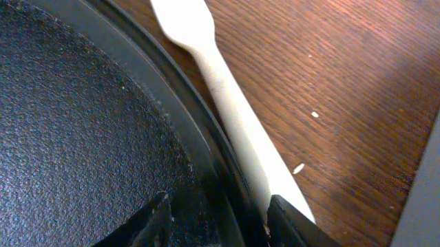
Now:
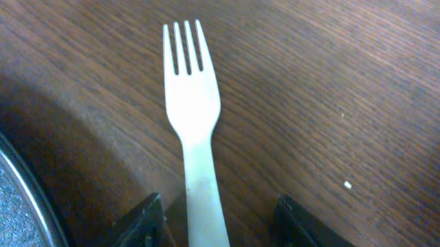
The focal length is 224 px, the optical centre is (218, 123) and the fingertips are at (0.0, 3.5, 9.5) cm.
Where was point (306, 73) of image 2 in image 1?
[278, 18]
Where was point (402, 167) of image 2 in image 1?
[355, 98]
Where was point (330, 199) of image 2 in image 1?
[301, 126]
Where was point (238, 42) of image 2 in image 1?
out of view
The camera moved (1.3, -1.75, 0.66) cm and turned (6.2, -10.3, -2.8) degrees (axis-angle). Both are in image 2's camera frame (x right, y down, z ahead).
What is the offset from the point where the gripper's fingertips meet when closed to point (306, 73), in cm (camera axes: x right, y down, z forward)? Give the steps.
Same point in image 1: (278, 18)
Lens distortion: small
With the camera's turn undone = (278, 18) rotated by (-6.2, 10.3, 2.8) degrees = (325, 44)
Parallax in y = 44 - 73 = -29 px
Pixels from centre = 44 - 123 = -79 px
Depth = (focal length * move down - pixels from centre * move ahead) / parallax = (224 * (-1.75) - (-79) * 0.66) / (-29) = (-392 - (-52.14)) / (-29) = -339.86 / (-29) = 11.7 cm
Right of the camera = (x - centre x) * depth / focal length = (306 - 218) * 11.7 / 224 = 4.6 cm
Down from the camera = (y - centre y) * depth / focal length = (73 - 123) * 11.7 / 224 = -2.6 cm
Offset = (right, down, depth) - fingertips = (4.6, -2.6, 11.7) - (0.0, 3.5, 9.5) = (4.6, -6.1, 2.2) cm
If I closed now, would that point be between the fingertips? no
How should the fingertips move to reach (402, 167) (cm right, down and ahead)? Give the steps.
Same point in image 1: (355, 98)
Lens distortion: small
With the camera's turn undone = (355, 98) rotated by (-6.2, 10.3, 2.8) degrees = (418, 129)
Parallax in y = 129 - 167 = -38 px
Pixels from centre = 129 - 123 = 6 px
Depth = (focal length * move down - pixels from centre * move ahead) / parallax = (224 * (-1.75) - 6 * 0.66) / (-38) = (-392 - 3.96) / (-38) = -395.96 / (-38) = 10.4 cm
Right of the camera: about 8.7 cm
Down from the camera: about 2.1 cm
Offset = (right, down, depth) - fingertips = (8.7, 2.1, 10.4) - (0.0, 3.5, 9.5) = (8.7, -1.4, 0.9) cm
If I closed now, would that point be between the fingertips? no
